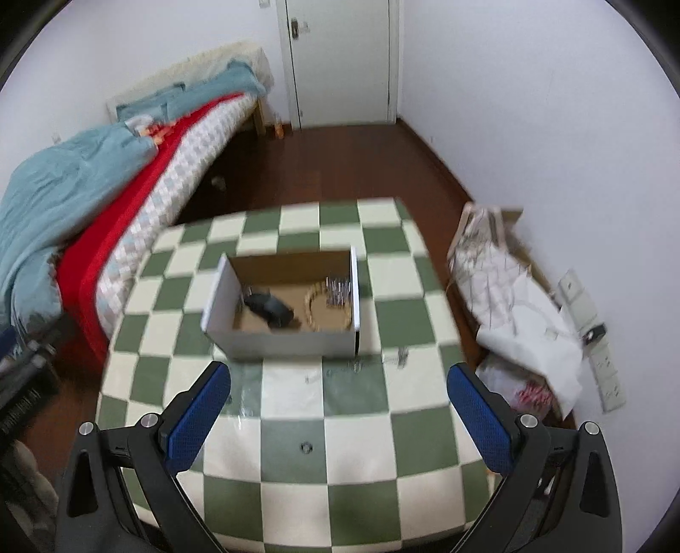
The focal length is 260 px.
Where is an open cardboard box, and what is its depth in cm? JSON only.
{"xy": [289, 345], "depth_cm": 29.6}
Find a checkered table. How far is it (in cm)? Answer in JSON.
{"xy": [357, 451], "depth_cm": 25.3}
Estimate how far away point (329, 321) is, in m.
0.35
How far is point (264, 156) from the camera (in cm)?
168.1
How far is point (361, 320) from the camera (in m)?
0.35
